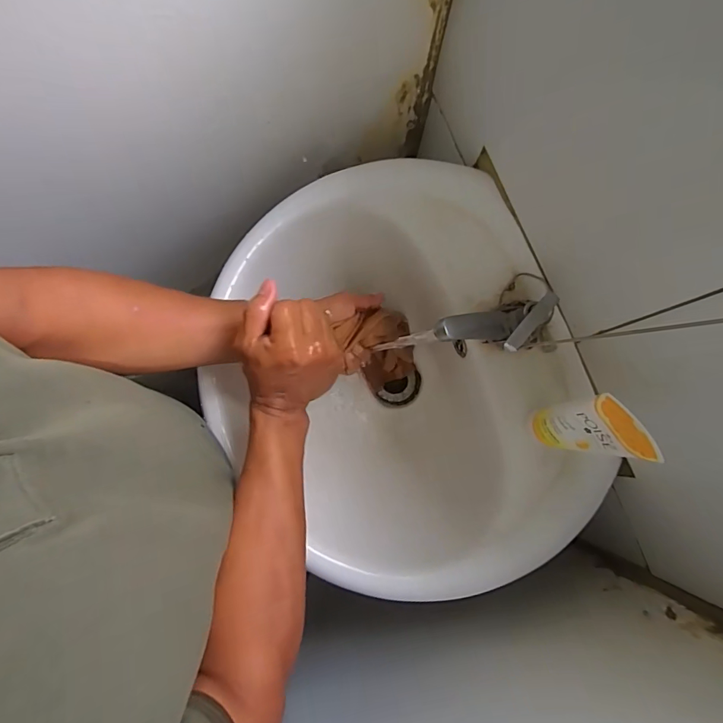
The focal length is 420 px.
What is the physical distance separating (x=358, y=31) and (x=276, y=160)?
0.566 ft

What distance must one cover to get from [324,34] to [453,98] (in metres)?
0.220

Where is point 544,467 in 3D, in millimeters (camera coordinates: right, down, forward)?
(206, 119, 477)

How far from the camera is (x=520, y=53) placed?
53.6 cm

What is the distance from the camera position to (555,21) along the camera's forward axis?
1.651ft

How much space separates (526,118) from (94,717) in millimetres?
732

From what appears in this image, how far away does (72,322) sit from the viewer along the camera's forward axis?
325 millimetres

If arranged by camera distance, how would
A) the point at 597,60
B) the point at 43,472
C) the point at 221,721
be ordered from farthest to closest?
1. the point at 597,60
2. the point at 221,721
3. the point at 43,472

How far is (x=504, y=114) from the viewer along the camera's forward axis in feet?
1.968

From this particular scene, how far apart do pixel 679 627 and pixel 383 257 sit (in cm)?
47.7

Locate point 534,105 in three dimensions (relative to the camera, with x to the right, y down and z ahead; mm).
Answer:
(240, -354, 588)

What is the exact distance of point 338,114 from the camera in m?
0.532

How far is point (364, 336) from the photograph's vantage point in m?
0.485

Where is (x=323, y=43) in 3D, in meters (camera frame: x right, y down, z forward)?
(-0.039, -0.332, 0.442)

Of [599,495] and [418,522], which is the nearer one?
[599,495]

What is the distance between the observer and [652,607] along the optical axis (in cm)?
41.0

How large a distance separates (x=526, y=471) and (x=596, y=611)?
0.494 ft

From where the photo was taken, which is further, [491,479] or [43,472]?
[491,479]

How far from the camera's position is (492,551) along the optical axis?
42.6 centimetres

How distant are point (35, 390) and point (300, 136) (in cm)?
44.0

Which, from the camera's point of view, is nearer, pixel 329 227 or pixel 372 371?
pixel 329 227

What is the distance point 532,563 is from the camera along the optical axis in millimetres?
423

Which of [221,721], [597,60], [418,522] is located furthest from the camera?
[597,60]
